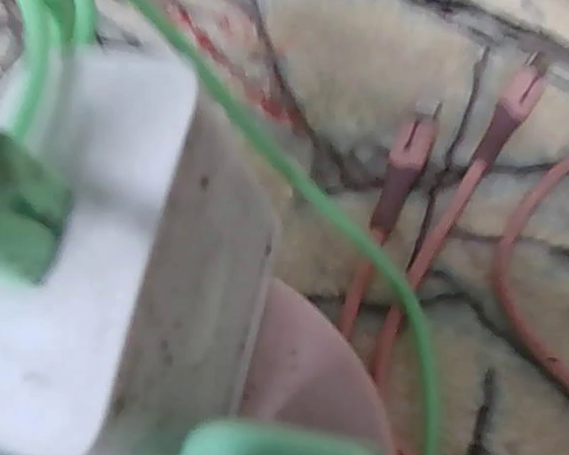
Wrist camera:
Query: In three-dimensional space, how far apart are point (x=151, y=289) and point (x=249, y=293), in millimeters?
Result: A straight line from point (x=151, y=289) to point (x=249, y=293) would be 38 mm long.
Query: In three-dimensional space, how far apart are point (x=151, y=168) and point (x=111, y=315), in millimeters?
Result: A straight line from point (x=151, y=168) to point (x=111, y=315) would be 18 mm long.
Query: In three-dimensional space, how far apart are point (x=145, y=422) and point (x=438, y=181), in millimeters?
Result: A straight line from point (x=145, y=422) to point (x=438, y=181) would be 109 mm long.
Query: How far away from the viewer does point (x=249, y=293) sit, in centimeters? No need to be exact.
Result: From the lens, point (x=249, y=293) is about 11 cm away.
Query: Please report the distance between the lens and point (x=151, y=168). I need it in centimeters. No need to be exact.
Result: The range from the camera to point (x=151, y=168) is 8 cm.
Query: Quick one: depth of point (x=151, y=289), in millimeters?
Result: Seen from the camera, point (x=151, y=289) lies at a depth of 78 mm.
